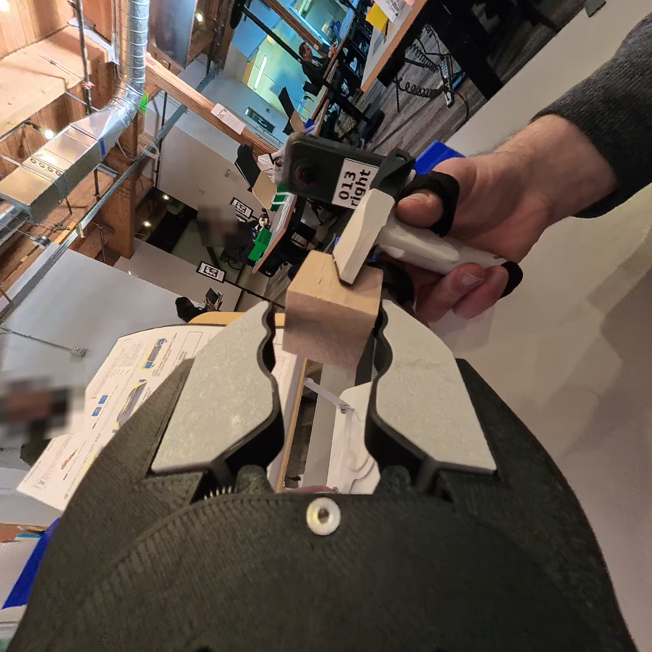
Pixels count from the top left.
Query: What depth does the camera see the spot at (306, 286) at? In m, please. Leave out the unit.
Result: 0.12
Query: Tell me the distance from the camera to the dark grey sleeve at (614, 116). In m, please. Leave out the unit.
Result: 0.18
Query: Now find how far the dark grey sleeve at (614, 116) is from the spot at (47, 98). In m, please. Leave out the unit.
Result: 4.39
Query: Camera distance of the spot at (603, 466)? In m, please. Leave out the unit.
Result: 0.22
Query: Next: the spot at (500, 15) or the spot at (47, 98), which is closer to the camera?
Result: spot at (500, 15)
